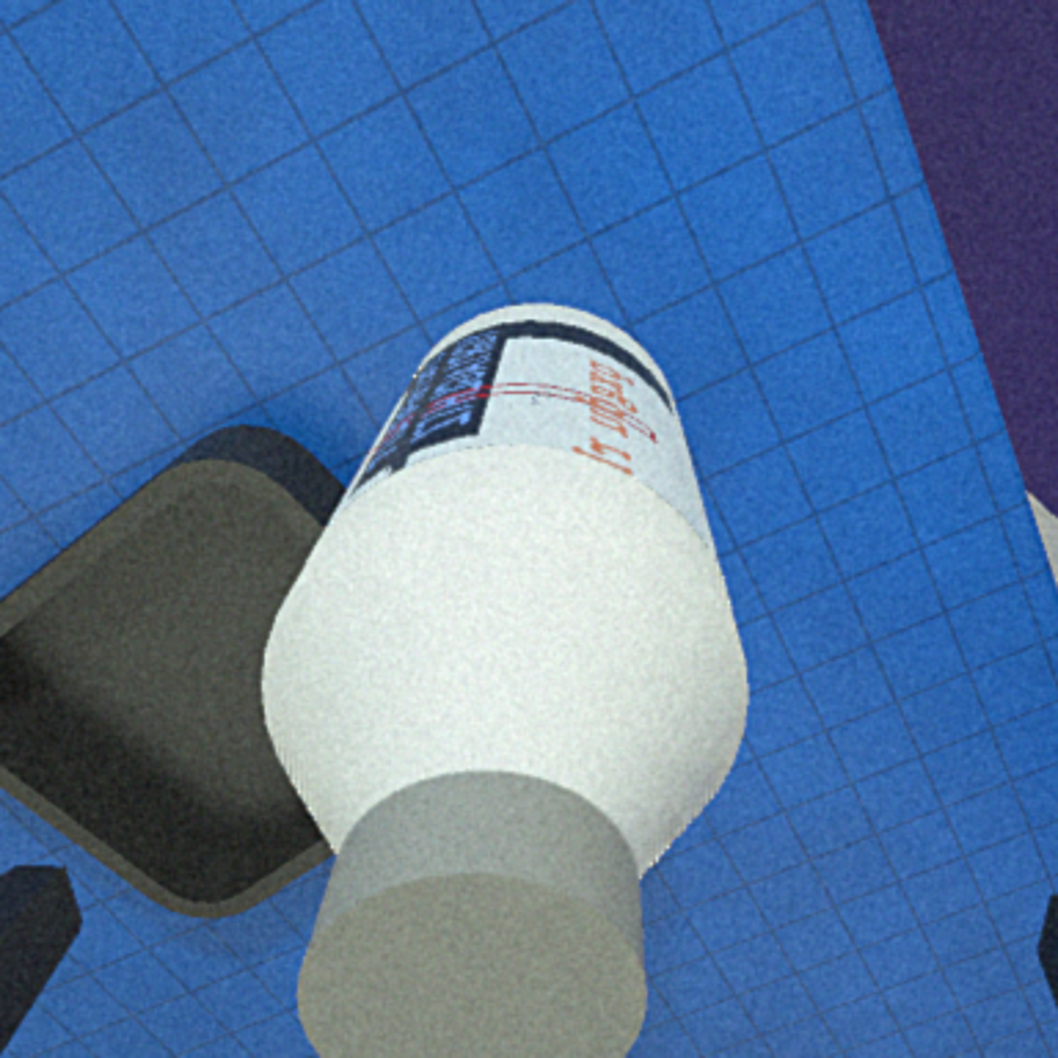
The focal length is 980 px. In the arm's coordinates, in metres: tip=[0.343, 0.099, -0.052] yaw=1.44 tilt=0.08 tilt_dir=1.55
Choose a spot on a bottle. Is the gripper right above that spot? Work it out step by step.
Bottle: at (505, 698)
Going straight down, the gripper lands at: (555, 884)
Gap right in the image ≈ -0.005 m
Gap up in the image ≈ 0.015 m
Image right, in the arm's axes = (cos(yaw), sin(yaw)) = (cos(1.44), sin(1.44)) = (0.130, 0.991)
Image up, in the arm's axes = (-sin(yaw), cos(yaw)) = (-0.991, 0.130)
Move = gap right × image right + gap up × image up = -0.005 × (0.130, 0.991) + 0.015 × (-0.991, 0.130) = (-0.016, -0.003) m
Target = tip + move = (0.343, 0.099) + (-0.016, -0.003) = (0.327, 0.096) m
Distance to move = √((-0.016)² + (-0.003)²) = 0.016 m
Lined up (within 0.02 m)? 0.016 < 0.02, so yes
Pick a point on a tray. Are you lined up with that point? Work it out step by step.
Tray: at (158, 679)
Going straight down, the gripper lands at: (555, 884)
Gap right in the image ≈ -0.098 m
Gap up in the image ≈ -0.057 m (as if seen from straight overhead; perspective puts the point's pixel above the landing spot)
Image right, in the arm's axes = (cos(yaw), sin(yaw)) = (cos(1.44), sin(1.44)) = (0.130, 0.991)
Image up, in the arm's axes = (-sin(yaw), cos(yaw)) = (-0.991, 0.130)
Move = gap right × image right + gap up × image up = -0.098 × (0.130, 0.991) + (-0.057) × (-0.991, 0.130) = (0.044, -0.105) m
Target = tip + move = (0.343, 0.099) + (0.044, -0.105) = (0.387, -0.006) m
Distance to move = √(0.044² + (-0.105)²) = 0.114 m
Lined up (within 0.02 m)? 0.114 ≥ 0.02, so no
